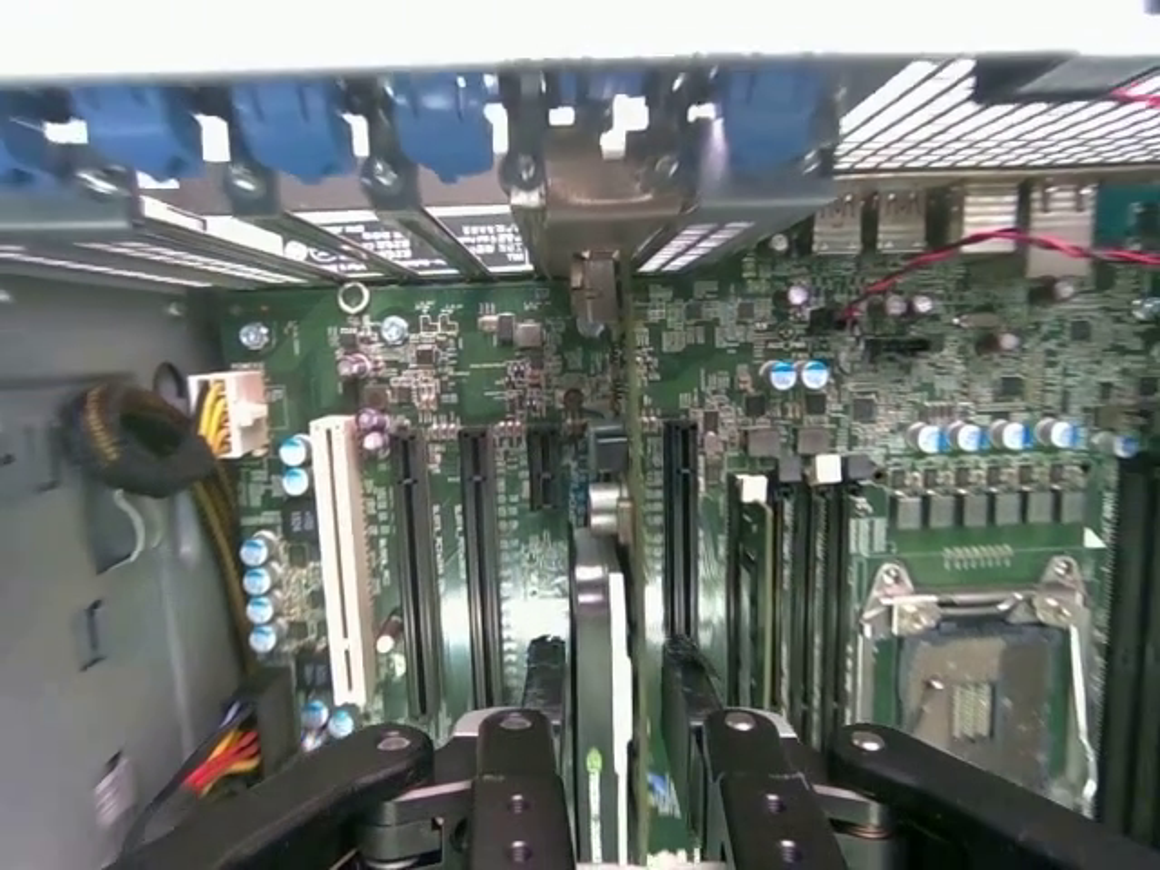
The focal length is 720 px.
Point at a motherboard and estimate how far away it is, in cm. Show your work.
Position in the image: (872, 499)
Endpoints: (247, 591), (1115, 515)
Size in the image = √((1115 − 247)² + (591 − 515)²) = 871 px
Real size ≈ 27.0 cm
Depth = focal length × real size ÷ size in the image = 720 × 27.0 ÷ 871 = 22.3 cm
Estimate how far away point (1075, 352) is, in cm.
21.7
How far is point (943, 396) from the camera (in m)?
0.218
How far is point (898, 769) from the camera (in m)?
0.091
